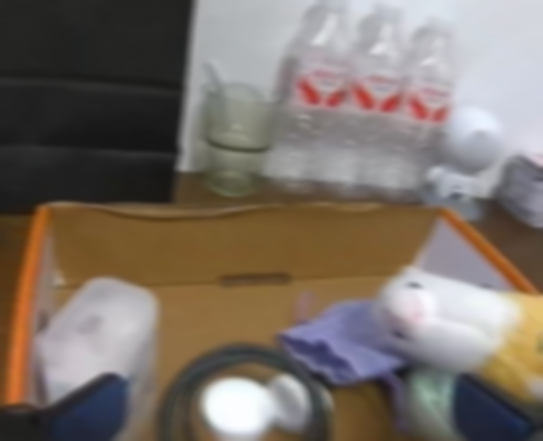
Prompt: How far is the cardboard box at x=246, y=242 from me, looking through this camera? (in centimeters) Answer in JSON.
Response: {"estimate_cm": 38.9}

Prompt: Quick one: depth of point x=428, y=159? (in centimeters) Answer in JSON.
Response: {"estimate_cm": 58.2}

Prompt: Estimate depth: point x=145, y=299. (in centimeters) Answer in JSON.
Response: {"estimate_cm": 24.4}

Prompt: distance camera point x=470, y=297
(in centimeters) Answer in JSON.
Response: {"estimate_cm": 25.7}

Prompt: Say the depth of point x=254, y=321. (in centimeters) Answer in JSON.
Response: {"estimate_cm": 36.7}

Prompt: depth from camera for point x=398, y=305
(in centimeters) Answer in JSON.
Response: {"estimate_cm": 26.1}

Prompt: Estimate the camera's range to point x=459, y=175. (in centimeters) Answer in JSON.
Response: {"estimate_cm": 59.5}

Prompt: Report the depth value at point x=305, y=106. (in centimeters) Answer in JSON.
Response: {"estimate_cm": 52.2}

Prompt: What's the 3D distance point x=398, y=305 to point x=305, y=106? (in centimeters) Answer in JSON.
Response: {"estimate_cm": 31.0}

